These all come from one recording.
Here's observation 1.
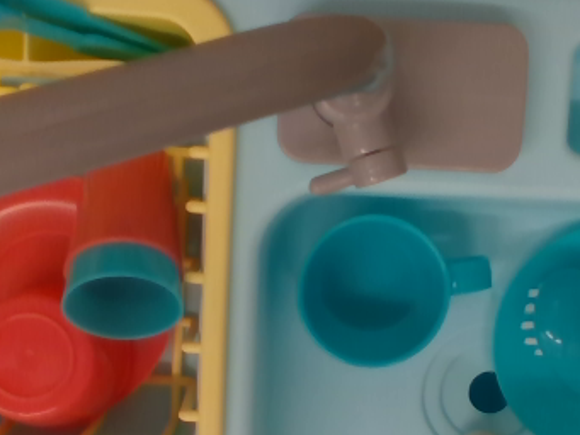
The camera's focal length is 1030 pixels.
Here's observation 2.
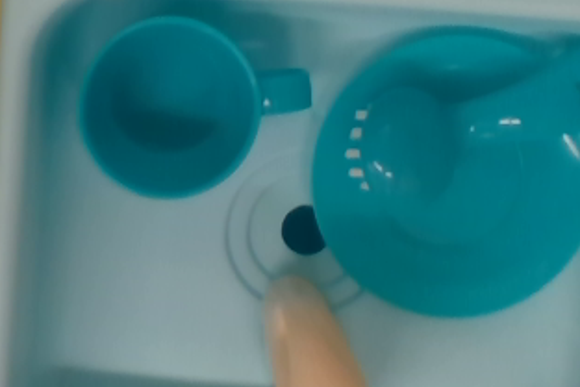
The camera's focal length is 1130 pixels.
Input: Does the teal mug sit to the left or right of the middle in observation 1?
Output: right
